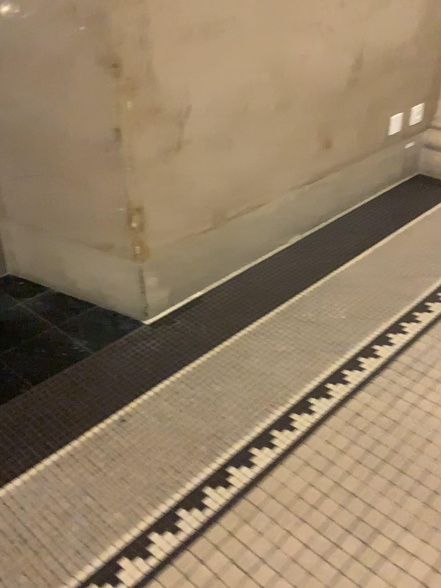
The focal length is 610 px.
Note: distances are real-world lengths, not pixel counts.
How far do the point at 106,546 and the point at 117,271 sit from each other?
0.87 metres

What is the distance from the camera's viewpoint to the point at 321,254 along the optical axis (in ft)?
7.52

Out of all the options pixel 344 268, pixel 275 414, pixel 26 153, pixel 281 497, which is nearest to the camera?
pixel 281 497

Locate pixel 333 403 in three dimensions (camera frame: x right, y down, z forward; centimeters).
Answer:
(30, 29, 162)

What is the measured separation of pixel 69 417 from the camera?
1.59 metres

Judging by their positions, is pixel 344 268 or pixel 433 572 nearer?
pixel 433 572

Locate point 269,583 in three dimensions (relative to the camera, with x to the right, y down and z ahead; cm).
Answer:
(10, 57, 120)

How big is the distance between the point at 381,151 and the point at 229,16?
3.89 feet

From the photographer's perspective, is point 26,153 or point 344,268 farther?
point 344,268

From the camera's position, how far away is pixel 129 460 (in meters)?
1.47

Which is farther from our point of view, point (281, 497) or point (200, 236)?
point (200, 236)

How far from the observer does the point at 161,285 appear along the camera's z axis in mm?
1963

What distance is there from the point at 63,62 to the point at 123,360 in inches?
32.8

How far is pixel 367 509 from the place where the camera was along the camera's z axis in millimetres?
1338

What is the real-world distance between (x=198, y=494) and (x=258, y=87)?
1262 millimetres

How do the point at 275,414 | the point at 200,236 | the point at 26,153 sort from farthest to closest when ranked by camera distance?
the point at 200,236 → the point at 26,153 → the point at 275,414

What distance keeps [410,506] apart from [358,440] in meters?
0.21

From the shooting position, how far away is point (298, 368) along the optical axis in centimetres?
173

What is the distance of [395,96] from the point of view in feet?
8.57

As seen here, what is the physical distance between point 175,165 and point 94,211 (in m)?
0.28

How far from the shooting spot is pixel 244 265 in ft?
7.35

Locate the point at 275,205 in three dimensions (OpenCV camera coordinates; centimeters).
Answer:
(21, -33, 226)

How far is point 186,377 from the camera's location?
1.72 meters
